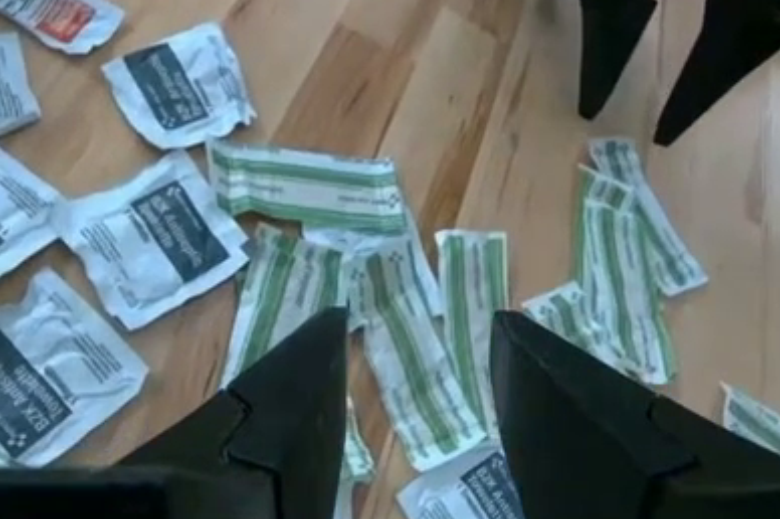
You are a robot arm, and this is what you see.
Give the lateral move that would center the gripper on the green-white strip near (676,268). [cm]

Something like 14.6 centimeters right.

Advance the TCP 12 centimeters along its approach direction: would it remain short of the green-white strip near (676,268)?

Yep

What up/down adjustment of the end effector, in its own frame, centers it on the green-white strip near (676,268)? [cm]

Shift 7.1 centimeters down.

